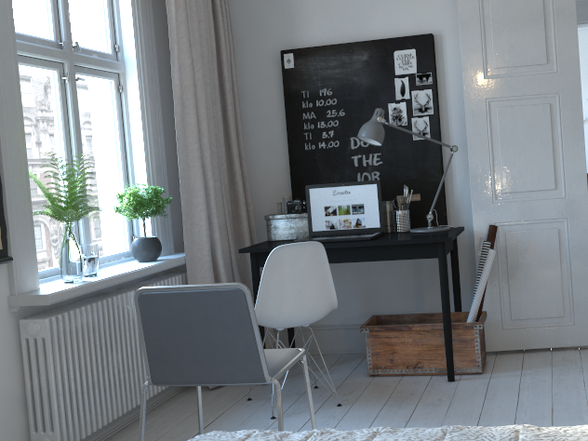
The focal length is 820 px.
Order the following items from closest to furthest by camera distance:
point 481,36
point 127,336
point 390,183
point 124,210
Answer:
point 127,336
point 124,210
point 481,36
point 390,183

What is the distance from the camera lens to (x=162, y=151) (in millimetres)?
4658

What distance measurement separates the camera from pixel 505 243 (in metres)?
4.70

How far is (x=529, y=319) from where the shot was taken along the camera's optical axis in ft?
15.5

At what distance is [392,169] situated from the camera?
4.95 metres

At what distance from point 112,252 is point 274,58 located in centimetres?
165

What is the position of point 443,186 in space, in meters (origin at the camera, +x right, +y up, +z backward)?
(0.89, 0.20, -4.87)

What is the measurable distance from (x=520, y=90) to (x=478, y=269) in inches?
41.3

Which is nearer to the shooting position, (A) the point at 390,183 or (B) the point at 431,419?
(B) the point at 431,419

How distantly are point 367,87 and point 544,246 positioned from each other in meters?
1.41

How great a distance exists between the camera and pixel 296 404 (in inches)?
163

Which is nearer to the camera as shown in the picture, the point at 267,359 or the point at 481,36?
the point at 267,359

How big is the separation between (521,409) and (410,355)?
882mm

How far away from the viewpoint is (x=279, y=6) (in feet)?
16.9

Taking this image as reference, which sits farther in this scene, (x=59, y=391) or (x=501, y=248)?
(x=501, y=248)

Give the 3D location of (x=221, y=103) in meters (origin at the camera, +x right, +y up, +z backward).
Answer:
(-0.43, 0.70, -5.00)

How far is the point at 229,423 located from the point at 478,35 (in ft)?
8.29

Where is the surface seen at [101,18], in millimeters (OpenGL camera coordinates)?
(-1003, 1063, -4409)

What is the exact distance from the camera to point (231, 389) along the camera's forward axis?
4.55 metres

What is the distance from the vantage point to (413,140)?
16.1 ft

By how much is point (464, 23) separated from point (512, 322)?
1747 millimetres

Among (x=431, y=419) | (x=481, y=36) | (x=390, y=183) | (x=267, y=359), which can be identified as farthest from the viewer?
(x=390, y=183)

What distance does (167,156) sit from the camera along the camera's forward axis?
15.6 feet
